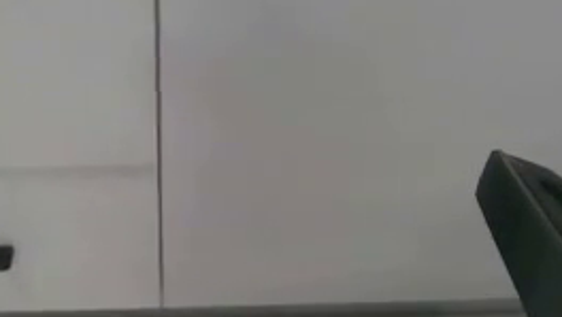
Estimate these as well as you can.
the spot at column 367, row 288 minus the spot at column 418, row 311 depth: -0.143 metres
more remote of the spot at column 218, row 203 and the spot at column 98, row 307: the spot at column 98, row 307
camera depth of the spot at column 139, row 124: 0.505 metres
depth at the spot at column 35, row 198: 0.544 metres
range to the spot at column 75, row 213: 0.564 metres
